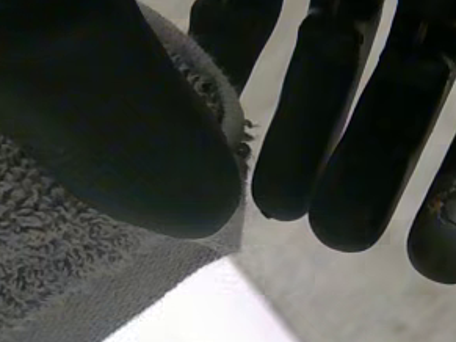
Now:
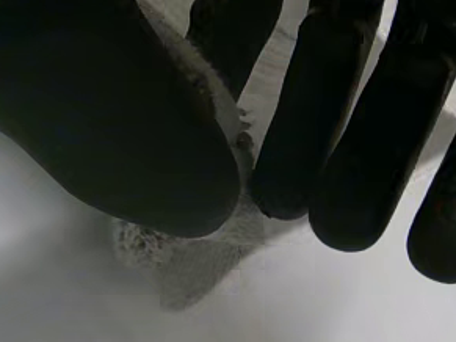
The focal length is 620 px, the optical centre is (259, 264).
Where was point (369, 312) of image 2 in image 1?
out of view
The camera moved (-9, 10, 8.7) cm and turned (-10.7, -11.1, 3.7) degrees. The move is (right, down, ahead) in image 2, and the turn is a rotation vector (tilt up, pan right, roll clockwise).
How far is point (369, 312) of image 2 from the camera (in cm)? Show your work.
Match in image 1: out of view, so can't triangulate
Estimated depth ≈ 27.1 cm
